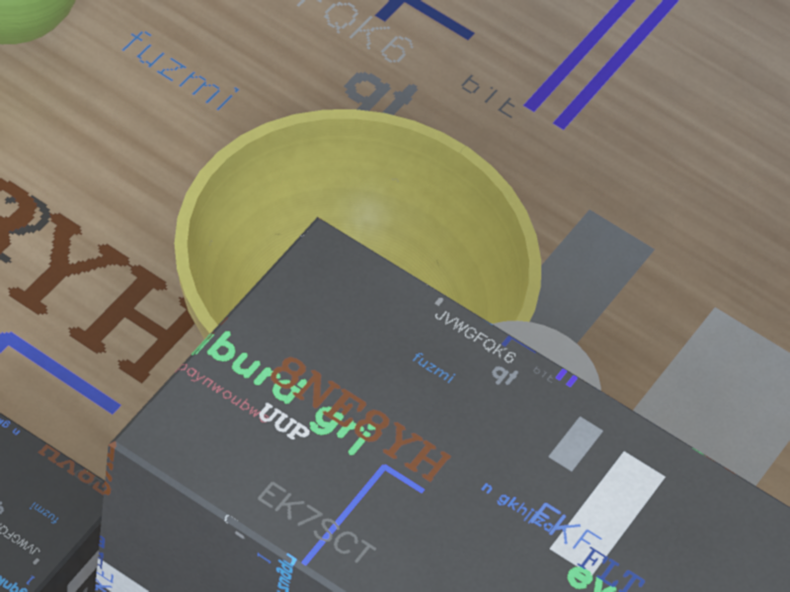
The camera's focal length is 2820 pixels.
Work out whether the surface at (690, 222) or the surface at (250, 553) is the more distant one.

the surface at (690, 222)

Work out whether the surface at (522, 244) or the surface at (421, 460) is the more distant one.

the surface at (522, 244)

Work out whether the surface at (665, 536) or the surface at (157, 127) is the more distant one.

the surface at (157, 127)

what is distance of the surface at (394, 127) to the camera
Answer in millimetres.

708 millimeters

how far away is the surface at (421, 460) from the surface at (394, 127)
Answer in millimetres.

261 millimeters

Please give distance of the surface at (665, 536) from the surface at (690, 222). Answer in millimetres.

300 millimeters

